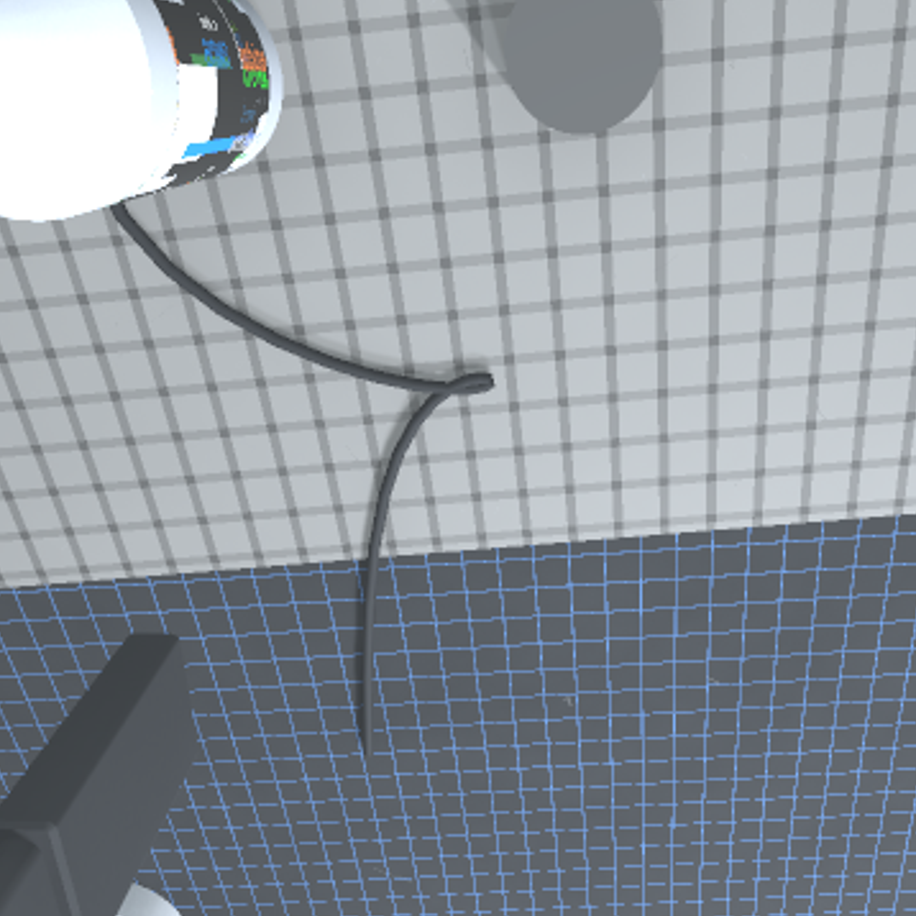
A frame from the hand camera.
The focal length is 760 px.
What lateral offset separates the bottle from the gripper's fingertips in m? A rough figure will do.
left: 0.10 m
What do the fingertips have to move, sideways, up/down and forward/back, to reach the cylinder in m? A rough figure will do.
right: 0.01 m, up: 0.09 m, forward: 0.16 m
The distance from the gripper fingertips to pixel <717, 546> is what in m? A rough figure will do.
0.24 m
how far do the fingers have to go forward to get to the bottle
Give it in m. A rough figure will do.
0.08 m
